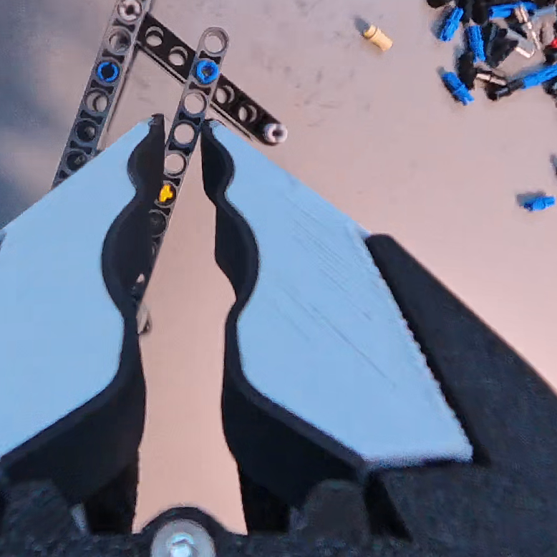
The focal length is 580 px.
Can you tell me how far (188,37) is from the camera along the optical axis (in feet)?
0.663

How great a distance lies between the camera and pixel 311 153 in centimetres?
23.1

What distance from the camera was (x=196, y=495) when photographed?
232 mm

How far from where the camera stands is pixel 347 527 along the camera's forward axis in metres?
0.064

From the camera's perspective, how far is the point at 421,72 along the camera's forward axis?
24.6 centimetres

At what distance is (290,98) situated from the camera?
223 mm

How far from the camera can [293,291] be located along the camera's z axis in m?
0.088

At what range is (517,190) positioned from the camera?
27.5cm

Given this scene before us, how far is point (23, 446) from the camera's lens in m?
0.064
